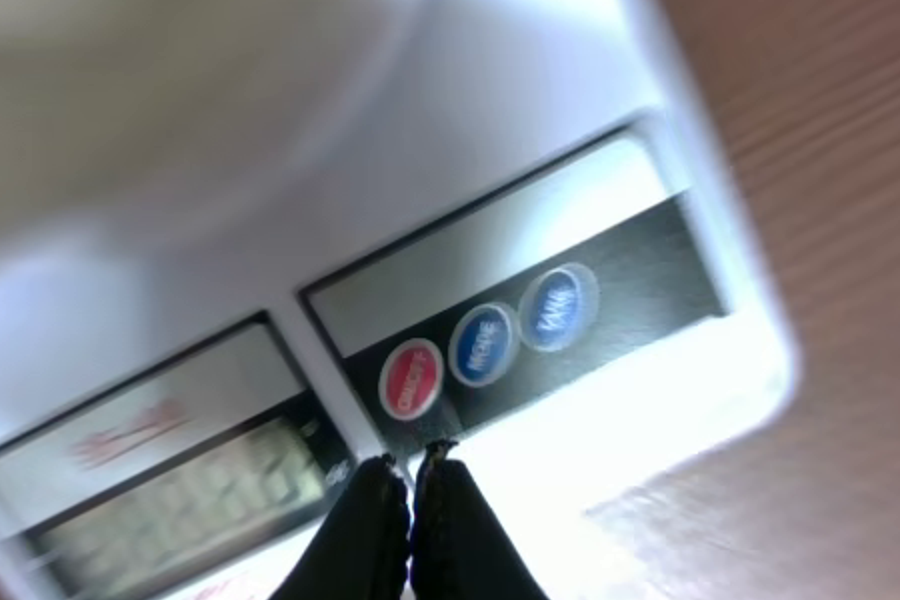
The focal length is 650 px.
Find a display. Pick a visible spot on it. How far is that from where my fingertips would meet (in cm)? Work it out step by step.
Where the fingertips would meet: at (408, 501), depth: about 9.5 cm
Display: at (163, 529), depth: about 12.3 cm
Ahead = object depth - fingertip depth = 12.3 - 9.5 = 2.8 cm
Right of the fingertips: about -4.7 cm
Down from the fingertips: about 1.5 cm
Total distance = sqrt(ahead^2 + right^2 + down^2) = sqrt(2.8^2 + (-4.7)^2 + 1.5^2) = 5.7 cm
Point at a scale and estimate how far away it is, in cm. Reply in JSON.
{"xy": [493, 289], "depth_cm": 11.6}
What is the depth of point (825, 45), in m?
0.125
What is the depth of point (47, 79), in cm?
11.5
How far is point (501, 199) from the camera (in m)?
0.115
